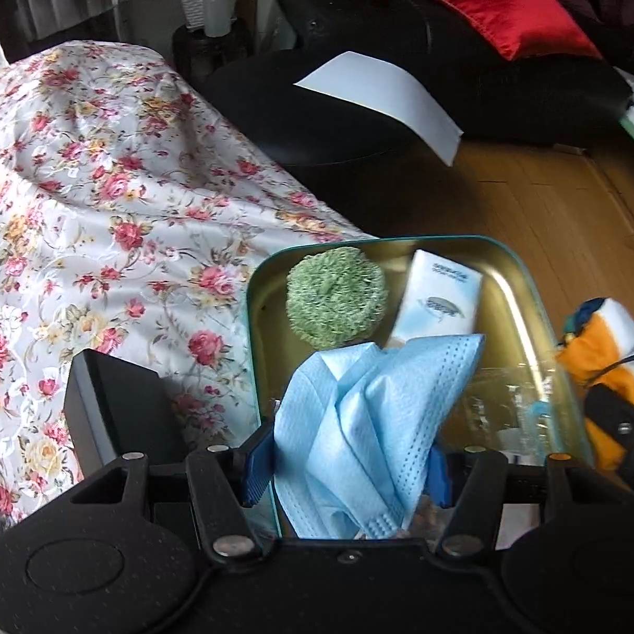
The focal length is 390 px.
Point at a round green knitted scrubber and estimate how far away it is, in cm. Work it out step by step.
Pixel: (335, 297)
Opposite edges: (286, 309), (386, 286)
Size in pixels = sqrt((386 - 286)^2 + (309 - 286)^2) = 103 px
True size: about 5.9 cm
Distance = focal length * true size / size in pixels = 390 * 5.9 / 103 = 22.3 cm
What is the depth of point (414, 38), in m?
0.593
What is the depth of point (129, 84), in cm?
32.1
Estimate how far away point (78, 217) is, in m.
0.224
